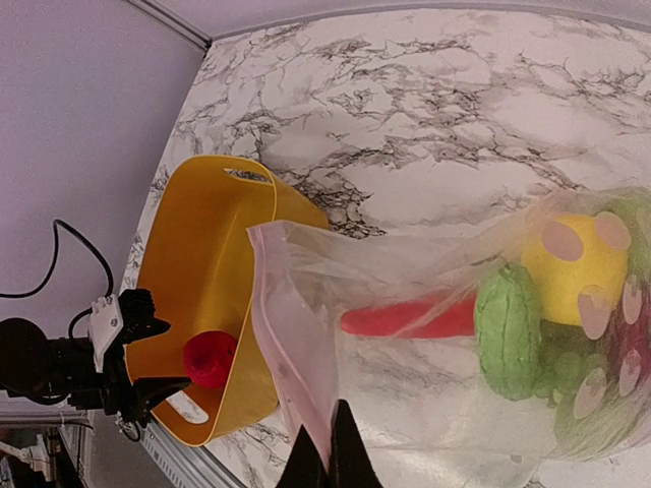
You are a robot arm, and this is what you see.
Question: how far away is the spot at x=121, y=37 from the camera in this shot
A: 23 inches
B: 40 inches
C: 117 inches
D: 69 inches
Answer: A

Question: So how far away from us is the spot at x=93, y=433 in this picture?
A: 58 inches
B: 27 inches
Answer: B

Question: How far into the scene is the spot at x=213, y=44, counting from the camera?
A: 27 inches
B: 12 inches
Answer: A

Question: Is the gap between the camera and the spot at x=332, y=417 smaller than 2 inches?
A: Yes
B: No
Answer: B

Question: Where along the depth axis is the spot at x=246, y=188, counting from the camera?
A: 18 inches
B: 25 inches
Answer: A

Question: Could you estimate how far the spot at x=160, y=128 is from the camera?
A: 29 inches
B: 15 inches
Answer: A

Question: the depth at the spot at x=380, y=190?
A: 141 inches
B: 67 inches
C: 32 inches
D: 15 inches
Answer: D

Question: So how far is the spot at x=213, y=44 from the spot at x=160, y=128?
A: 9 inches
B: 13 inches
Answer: A

